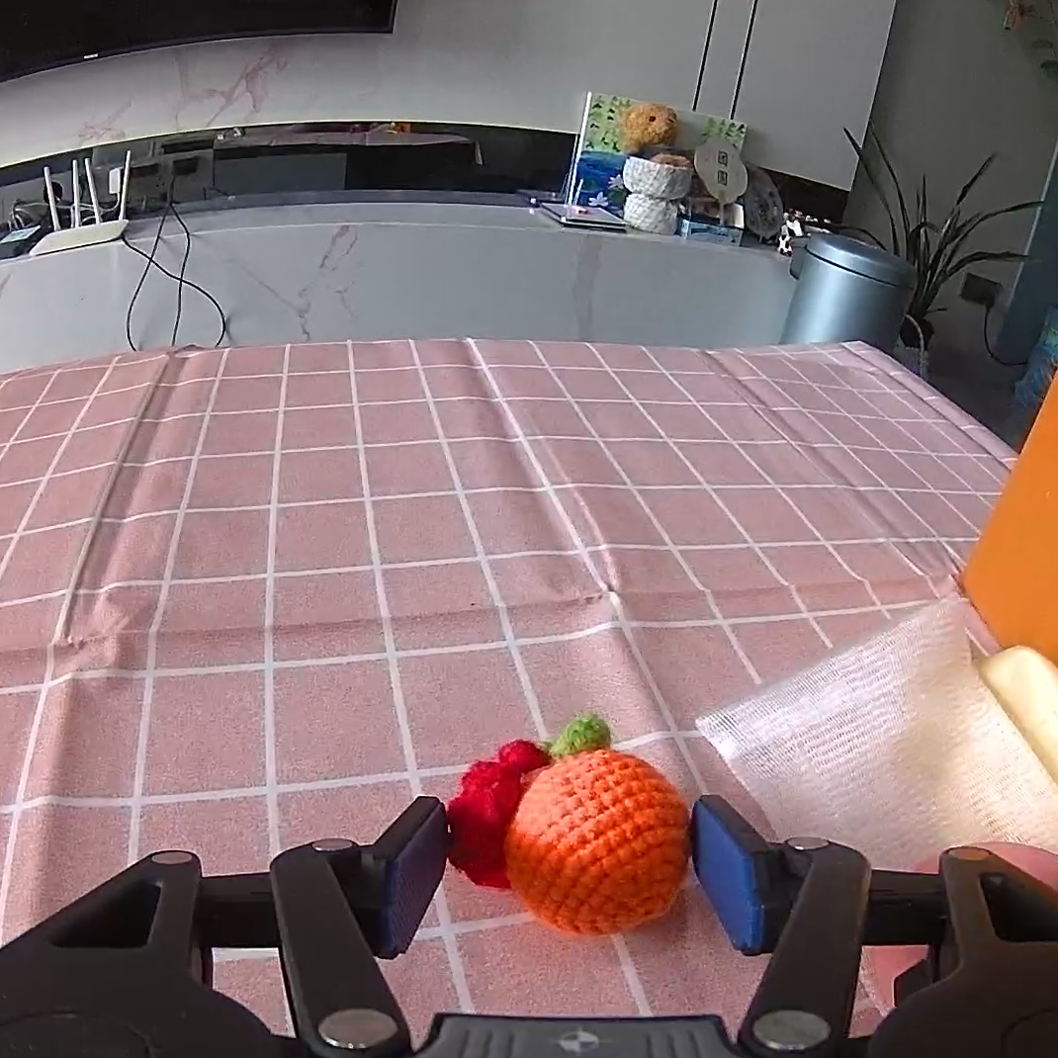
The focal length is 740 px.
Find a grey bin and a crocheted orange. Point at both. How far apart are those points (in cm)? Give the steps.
Grey bin: pixel (856, 288), depth ≈ 130.0 cm
Crocheted orange: pixel (598, 833), depth ≈ 14.3 cm
Gap across the image ≈ 93.2 cm
Depth gap = 130.0 - 14.3 = 115.7 cm
Total distance = √(gap across the image² + depth gap²) = √(93.2² + 115.7²) = 148.6 cm
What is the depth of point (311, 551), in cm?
25.7
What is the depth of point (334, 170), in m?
1.275
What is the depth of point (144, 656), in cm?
20.4
